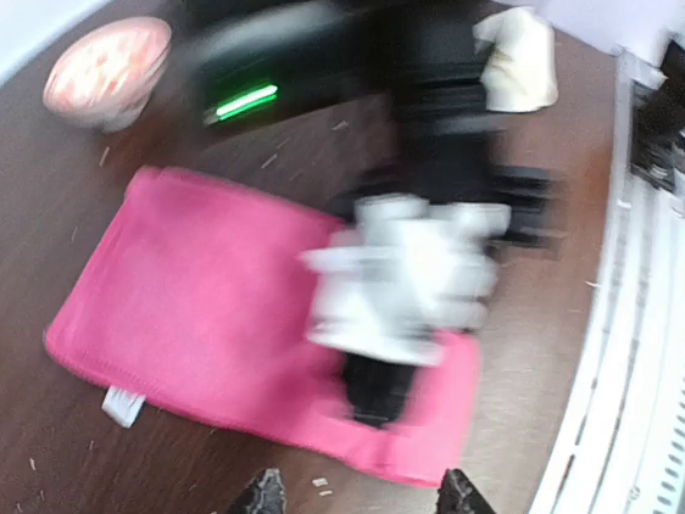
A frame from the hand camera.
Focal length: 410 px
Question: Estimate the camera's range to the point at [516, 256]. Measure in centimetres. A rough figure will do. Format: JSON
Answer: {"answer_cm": 29}

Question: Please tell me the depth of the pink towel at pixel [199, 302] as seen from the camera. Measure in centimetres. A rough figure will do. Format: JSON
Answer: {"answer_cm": 24}

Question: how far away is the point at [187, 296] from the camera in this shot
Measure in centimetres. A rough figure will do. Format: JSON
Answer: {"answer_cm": 24}

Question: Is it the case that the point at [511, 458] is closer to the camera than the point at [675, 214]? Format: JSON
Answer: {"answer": true}

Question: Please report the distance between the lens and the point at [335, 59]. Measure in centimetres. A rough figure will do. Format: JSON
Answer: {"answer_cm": 12}

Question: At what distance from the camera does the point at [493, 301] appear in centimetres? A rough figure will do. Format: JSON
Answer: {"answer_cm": 27}

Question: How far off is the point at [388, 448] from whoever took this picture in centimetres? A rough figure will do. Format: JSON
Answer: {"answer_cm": 21}

